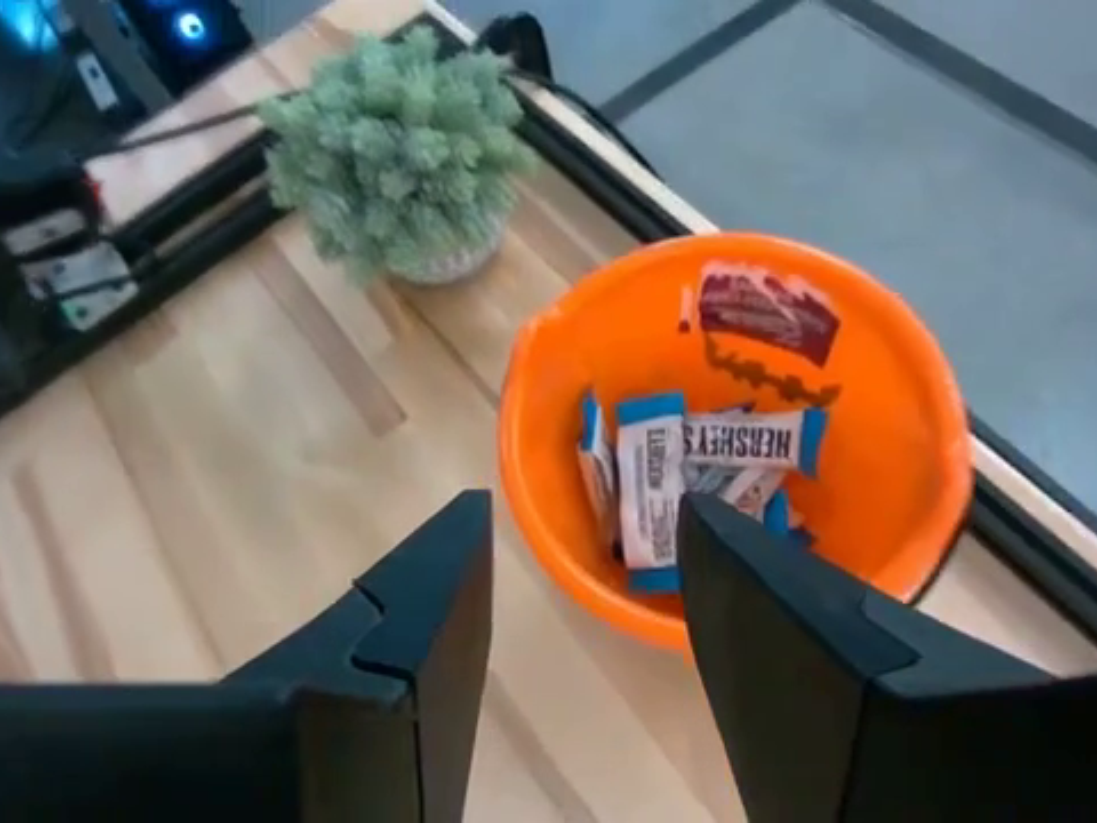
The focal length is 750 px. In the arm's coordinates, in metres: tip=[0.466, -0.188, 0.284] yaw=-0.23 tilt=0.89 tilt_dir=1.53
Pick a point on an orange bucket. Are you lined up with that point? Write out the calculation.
Orange bucket: pixel (636, 334)
Spot straight below the gripper: (694, 732)
Gap right in the picture: about -0.005 m
Gap up in the picture: about 0.161 m
Picture right, in the arm's axes = (cos(yaw), sin(yaw)) = (cos(-0.23), sin(-0.23)) = (0.974, -0.228)
Picture up, in the arm's axes = (-sin(yaw), cos(yaw)) = (0.228, 0.974)
Move = gap right * picture right + gap up * picture up = -0.005 * (0.974, -0.228) + 0.161 * (0.228, 0.974) = (0.032, 0.158) m
Goal = tip + move = (0.466, -0.188) + (0.032, 0.158) = (0.498, -0.030) m
Distance to move = sqrt(0.032^2 + 0.158^2) = 0.161 m
Lined up (within 0.02 m)? 0.161 >= 0.02, so no
